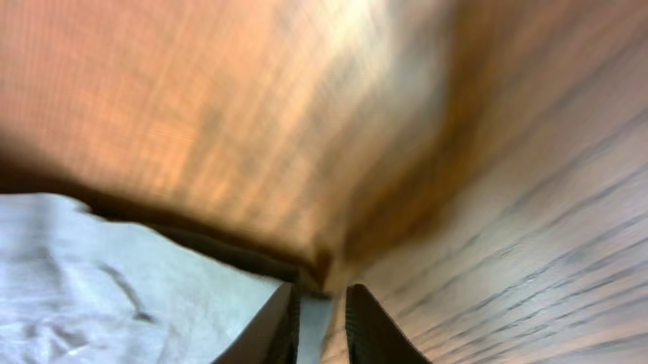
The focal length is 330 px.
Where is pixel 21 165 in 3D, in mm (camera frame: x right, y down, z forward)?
(-134, -7, 146)

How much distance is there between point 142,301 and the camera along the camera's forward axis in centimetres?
13.9

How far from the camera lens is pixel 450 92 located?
70mm

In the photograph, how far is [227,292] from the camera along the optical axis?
12.1cm

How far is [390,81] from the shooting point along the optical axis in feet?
0.241

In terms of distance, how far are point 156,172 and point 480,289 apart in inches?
4.30

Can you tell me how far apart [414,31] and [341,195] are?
0.145 ft

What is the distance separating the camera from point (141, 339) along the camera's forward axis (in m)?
0.151

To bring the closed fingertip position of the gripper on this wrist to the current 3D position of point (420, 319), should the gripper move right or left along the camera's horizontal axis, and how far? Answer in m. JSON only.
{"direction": "right", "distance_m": 0.031}

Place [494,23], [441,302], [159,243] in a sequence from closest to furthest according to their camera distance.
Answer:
[494,23]
[441,302]
[159,243]

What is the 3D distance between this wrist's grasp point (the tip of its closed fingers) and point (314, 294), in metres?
0.016

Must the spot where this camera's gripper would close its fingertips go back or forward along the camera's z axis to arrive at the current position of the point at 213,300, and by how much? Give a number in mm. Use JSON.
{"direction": "forward", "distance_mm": 31}

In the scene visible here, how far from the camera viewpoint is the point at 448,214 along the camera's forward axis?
0.269ft

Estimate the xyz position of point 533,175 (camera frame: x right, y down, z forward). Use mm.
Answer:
(46, -1, 71)

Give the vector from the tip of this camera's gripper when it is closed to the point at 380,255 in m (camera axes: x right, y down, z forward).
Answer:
(0.017, -0.013, 0.000)

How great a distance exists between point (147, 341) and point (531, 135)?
171mm

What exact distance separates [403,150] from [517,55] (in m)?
0.030

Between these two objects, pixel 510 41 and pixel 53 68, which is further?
pixel 53 68

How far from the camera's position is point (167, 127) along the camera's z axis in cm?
10.4

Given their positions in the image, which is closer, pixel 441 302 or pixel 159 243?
pixel 441 302

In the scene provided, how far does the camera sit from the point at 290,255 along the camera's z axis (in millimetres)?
109

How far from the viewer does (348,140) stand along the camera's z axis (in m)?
0.083

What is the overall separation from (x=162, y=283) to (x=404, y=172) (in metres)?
0.106

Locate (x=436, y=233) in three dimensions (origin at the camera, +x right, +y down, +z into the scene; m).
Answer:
(0.030, 0.014, 0.085)

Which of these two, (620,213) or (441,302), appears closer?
(620,213)

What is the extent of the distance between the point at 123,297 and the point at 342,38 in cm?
14.0

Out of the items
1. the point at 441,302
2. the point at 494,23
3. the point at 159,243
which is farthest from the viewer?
the point at 159,243
